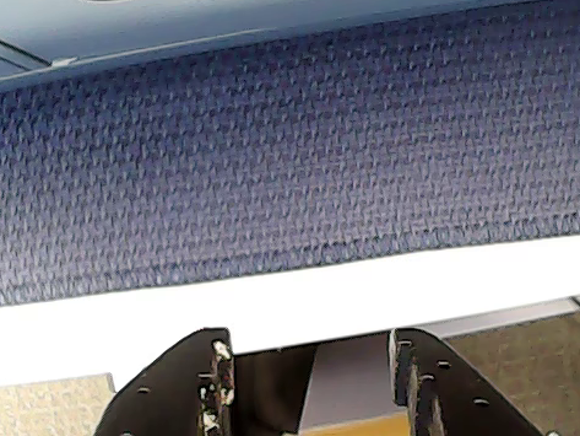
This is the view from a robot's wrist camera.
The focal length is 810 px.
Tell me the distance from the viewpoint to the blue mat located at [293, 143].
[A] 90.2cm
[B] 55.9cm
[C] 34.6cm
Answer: [C]
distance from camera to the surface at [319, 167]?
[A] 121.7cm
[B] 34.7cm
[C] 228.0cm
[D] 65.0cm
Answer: [B]
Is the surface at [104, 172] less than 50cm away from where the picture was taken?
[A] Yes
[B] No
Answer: [A]
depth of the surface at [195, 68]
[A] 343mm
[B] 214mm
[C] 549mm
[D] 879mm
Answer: [A]
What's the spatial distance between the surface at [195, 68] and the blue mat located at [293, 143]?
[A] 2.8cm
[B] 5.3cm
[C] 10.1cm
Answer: [B]
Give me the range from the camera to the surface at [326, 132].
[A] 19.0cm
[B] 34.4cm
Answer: [B]
